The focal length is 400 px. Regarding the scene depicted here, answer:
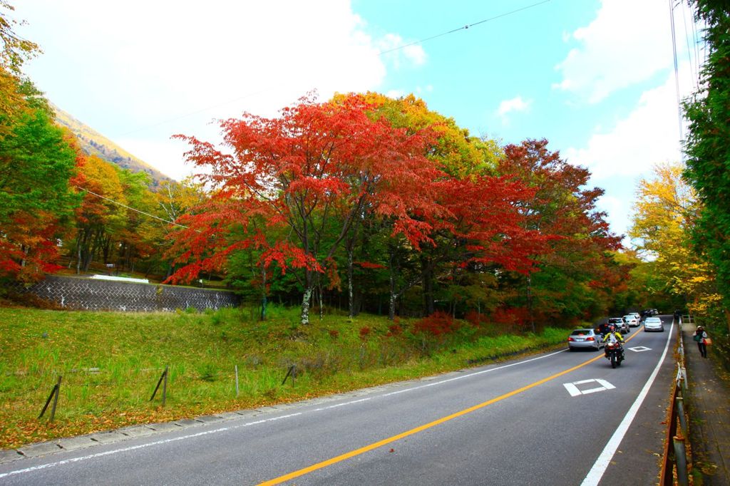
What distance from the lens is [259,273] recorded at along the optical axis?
866 inches

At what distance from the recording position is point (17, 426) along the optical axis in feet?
22.8

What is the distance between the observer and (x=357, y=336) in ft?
61.2

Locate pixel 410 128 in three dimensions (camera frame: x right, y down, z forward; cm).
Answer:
(257, -639, 2216)

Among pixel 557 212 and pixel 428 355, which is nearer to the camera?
pixel 428 355

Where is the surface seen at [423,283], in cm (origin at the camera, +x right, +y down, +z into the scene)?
(371, 254, 2498)

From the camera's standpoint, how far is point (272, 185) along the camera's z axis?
1653cm

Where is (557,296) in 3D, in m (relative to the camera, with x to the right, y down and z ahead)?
(13.90, 3.88, 28.58)

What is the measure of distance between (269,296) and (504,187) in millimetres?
17401

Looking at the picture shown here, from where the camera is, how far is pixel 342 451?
19.1 feet

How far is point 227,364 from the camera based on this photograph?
47.0 feet

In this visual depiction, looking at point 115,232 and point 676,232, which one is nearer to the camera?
point 676,232

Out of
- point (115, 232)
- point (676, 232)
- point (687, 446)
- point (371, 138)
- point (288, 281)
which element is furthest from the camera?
point (115, 232)

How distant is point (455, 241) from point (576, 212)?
48.6 feet

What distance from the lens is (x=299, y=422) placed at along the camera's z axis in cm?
779

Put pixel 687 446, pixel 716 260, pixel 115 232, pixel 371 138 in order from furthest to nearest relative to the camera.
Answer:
pixel 115 232
pixel 371 138
pixel 716 260
pixel 687 446

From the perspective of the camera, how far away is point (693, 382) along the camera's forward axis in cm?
1292

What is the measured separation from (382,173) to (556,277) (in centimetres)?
1942

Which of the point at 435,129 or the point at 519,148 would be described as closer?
the point at 435,129

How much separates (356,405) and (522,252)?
42.8ft

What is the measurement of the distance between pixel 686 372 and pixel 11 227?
29.2 meters

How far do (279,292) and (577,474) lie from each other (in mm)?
24220

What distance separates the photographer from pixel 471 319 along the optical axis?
25500 millimetres
